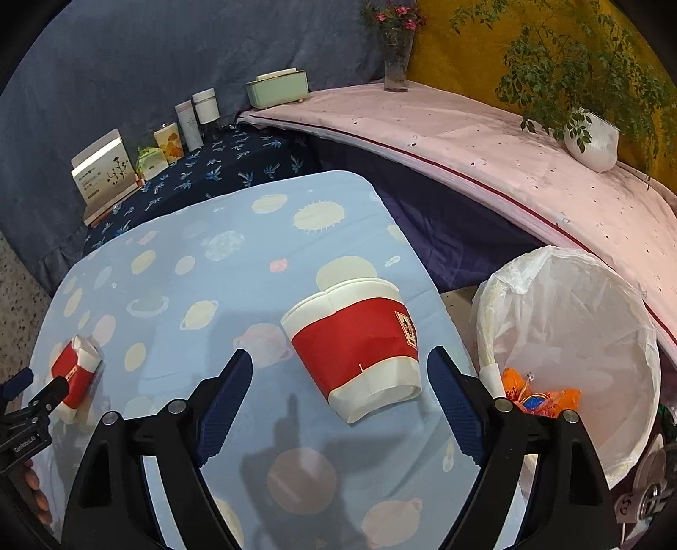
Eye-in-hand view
Operator: Please report the distance between the lens and pixel (x=286, y=213). I need it in millimeters. No need to be exact. Leave out the unit.
Robot: 318
Operator: In this image, which is closer: pixel (x=287, y=435) or pixel (x=180, y=240)?
Robot: pixel (x=287, y=435)
Operator: Quick one: how much further out is pixel (x=374, y=257) than pixel (x=285, y=427), in millimeters? No need to be exact. Leave out the unit.
Robot: 95
Operator: how far away is pixel (x=132, y=368) from the camera in this shot
I need it in millimeters. No need to be exact. Leave out the unit.
Robot: 189
